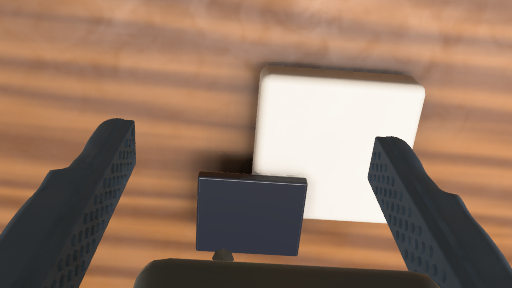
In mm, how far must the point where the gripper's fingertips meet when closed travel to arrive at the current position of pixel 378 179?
43

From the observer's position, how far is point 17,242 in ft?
0.33

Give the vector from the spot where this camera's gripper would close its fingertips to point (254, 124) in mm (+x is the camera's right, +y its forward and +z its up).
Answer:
(-1, 256, 19)

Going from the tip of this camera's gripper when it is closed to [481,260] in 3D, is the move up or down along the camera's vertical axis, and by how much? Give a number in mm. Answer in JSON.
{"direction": "down", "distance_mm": 23}

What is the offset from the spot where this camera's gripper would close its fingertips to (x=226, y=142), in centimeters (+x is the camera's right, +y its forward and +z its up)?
(-2.6, 26.3, 0.3)

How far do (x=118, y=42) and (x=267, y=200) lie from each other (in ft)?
0.58

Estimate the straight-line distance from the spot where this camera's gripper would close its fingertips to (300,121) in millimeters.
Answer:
221

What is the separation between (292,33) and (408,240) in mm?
287

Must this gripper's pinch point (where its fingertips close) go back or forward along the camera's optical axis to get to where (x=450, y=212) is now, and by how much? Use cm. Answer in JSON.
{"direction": "back", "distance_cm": 4.5}

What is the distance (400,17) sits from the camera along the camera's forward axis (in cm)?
38.6

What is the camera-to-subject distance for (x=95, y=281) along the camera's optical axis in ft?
1.63

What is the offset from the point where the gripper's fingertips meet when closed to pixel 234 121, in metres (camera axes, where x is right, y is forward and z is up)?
(-0.018, 0.254, 0.021)

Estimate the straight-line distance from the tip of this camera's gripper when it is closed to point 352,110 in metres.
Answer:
0.23

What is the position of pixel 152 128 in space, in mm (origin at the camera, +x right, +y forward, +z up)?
(-90, 425, 13)

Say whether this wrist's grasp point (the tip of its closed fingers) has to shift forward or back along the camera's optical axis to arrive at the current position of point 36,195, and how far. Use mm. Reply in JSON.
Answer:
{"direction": "back", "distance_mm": 52}

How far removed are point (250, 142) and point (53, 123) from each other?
0.17 metres

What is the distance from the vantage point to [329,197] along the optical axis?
41.6 centimetres

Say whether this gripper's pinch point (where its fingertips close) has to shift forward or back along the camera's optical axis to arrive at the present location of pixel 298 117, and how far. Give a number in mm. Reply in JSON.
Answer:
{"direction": "forward", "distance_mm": 215}

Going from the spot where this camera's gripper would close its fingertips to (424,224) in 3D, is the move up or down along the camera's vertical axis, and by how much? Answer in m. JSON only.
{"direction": "down", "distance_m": 0.018}

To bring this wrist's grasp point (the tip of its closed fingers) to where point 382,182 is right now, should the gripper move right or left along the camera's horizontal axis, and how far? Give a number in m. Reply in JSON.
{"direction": "right", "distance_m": 0.040}
